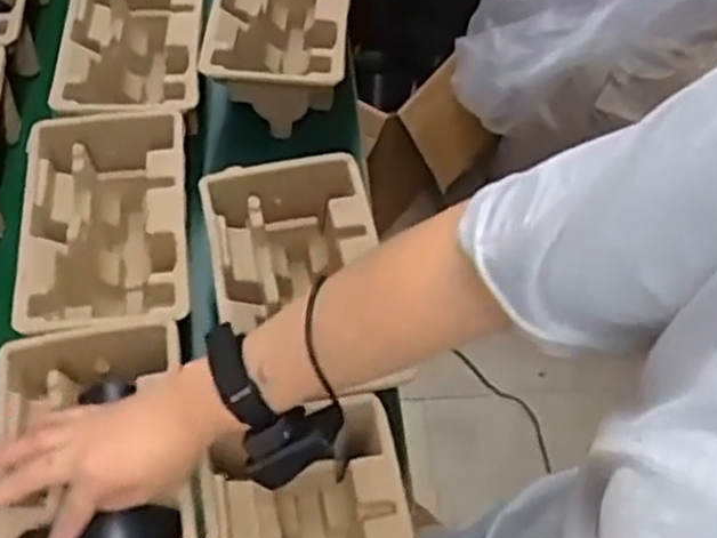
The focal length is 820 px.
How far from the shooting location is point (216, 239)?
2.340 feet

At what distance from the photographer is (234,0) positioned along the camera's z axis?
86.7cm

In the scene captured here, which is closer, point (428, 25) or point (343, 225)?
point (343, 225)

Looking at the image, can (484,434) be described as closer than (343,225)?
No

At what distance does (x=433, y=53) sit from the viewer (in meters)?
1.743

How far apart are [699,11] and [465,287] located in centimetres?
88.3

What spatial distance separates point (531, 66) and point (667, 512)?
0.969m

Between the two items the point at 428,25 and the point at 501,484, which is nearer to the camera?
the point at 501,484

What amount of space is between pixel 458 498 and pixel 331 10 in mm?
876

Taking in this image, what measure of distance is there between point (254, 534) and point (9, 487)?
0.177m

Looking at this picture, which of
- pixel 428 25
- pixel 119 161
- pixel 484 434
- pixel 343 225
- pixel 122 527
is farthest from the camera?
pixel 428 25

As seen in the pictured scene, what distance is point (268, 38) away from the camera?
903 millimetres

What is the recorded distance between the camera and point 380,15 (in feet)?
5.484

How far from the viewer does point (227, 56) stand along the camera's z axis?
796 millimetres

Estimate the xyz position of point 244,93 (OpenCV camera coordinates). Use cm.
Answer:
(-11.6, -17.8, 81.8)

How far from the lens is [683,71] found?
1.102 m

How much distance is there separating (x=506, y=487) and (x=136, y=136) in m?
0.931

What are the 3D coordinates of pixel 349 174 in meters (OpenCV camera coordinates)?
(-0.009, -0.086, 0.746)

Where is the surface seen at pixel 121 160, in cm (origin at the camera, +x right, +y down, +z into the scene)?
(-23.7, -10.9, 79.6)

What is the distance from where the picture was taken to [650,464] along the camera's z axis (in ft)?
0.966

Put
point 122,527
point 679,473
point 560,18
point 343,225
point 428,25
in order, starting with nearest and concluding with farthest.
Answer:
1. point 679,473
2. point 122,527
3. point 343,225
4. point 560,18
5. point 428,25

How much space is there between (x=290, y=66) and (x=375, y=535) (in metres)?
0.589

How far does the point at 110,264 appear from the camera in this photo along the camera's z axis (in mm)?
758
